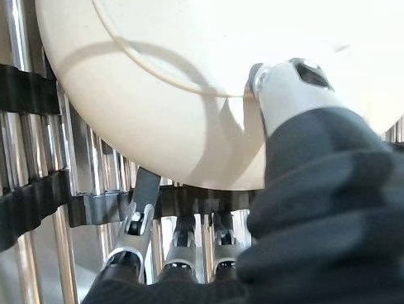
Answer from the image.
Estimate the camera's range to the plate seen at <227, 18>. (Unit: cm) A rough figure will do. Its depth is about 11 cm.
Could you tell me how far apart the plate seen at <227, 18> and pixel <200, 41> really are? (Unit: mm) About 15 mm, straight-line.
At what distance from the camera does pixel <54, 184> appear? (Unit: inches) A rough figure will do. That's 6 in.
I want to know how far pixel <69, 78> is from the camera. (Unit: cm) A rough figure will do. Somewhere near 12 cm.
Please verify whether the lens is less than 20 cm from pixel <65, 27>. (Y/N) Y
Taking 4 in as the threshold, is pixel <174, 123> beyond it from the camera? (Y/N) Y
